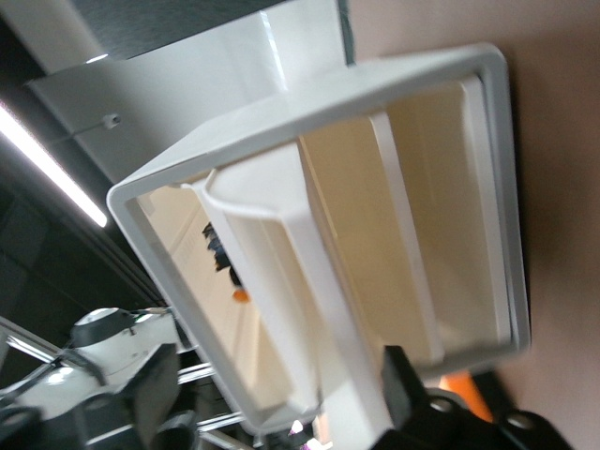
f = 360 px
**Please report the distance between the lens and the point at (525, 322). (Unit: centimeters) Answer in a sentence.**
The point at (525, 322) is at a depth of 33 centimeters.

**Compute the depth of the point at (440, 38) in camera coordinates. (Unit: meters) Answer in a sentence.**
The point at (440, 38) sits 0.33 meters from the camera.

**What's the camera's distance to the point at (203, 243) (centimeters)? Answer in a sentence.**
The z-distance from the camera to the point at (203, 243) is 35 centimeters.

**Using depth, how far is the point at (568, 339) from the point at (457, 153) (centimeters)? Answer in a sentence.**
The point at (568, 339) and the point at (457, 153) are 17 centimeters apart.

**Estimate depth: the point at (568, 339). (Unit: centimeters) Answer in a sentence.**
Measured from the camera, the point at (568, 339) is 28 centimeters away.

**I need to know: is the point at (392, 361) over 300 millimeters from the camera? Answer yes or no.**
no

